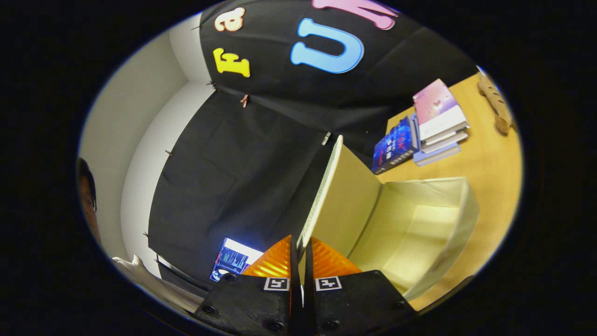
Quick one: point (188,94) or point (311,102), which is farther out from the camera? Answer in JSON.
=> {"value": "point (188,94)"}
